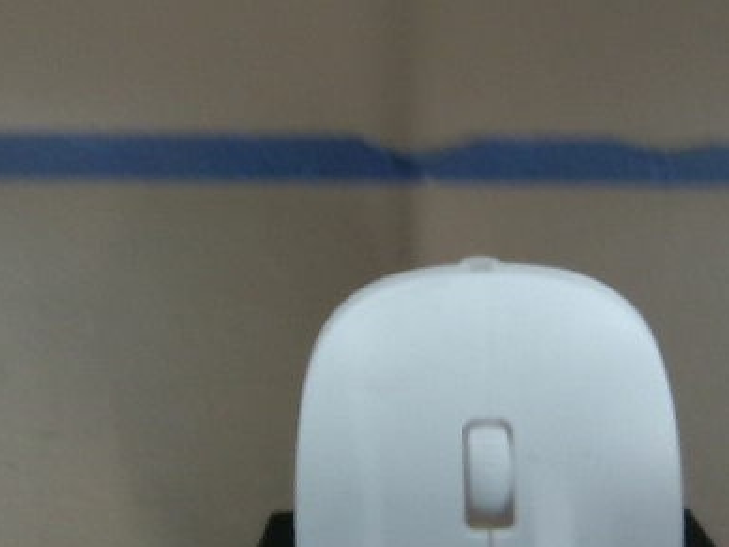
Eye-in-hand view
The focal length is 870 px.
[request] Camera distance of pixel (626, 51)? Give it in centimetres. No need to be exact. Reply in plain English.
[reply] Pixel (626, 51) has a depth from the camera of 17 centimetres.
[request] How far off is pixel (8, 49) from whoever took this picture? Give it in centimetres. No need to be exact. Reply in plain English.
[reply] In camera coordinates, pixel (8, 49) has a depth of 18 centimetres.
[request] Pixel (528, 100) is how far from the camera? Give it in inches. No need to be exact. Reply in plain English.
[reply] The depth of pixel (528, 100) is 7 inches.
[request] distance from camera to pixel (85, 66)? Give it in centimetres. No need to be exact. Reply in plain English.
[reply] Pixel (85, 66) has a depth from the camera of 18 centimetres.
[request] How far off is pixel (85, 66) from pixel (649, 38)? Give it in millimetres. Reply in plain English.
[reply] The distance separating pixel (649, 38) and pixel (85, 66) is roughly 115 millimetres.
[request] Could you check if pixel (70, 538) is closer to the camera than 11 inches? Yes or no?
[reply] yes
